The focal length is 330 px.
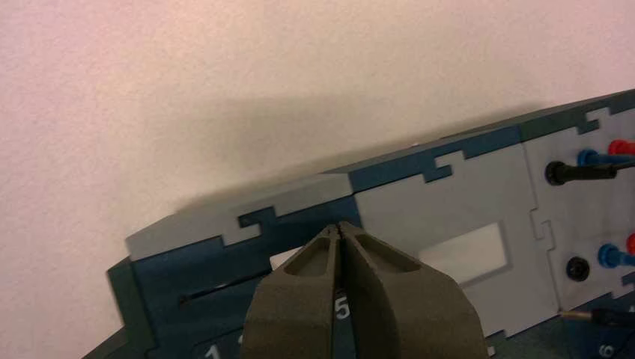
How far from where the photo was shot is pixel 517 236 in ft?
0.570

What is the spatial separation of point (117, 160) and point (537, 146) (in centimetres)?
25.2

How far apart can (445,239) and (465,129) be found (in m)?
0.135

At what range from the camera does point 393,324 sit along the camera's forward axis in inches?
2.76

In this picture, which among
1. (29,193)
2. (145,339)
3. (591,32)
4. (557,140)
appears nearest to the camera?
(145,339)

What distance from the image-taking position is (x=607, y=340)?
188 mm

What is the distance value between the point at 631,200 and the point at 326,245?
199 mm

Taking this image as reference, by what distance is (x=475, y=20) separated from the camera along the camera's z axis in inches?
10.42

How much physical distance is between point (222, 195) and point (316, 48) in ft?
0.411

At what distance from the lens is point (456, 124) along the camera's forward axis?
0.262 m

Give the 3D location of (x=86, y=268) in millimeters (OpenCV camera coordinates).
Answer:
(-147, 57, 206)

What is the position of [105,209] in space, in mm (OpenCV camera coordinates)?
(-136, 19, 208)

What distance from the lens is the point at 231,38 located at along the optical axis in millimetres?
224

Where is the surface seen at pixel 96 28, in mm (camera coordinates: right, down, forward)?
(-141, -98, 206)

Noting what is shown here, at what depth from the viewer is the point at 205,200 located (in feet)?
0.726

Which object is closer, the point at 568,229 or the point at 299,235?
the point at 299,235

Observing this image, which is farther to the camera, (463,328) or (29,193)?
(29,193)

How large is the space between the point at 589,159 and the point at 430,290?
16.7 cm

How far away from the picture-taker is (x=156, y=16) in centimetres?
21.3

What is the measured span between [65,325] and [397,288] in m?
0.227

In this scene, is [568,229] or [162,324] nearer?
[162,324]

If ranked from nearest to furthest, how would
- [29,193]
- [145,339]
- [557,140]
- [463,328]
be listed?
[463,328]
[145,339]
[557,140]
[29,193]

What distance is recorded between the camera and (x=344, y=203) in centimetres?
15.2
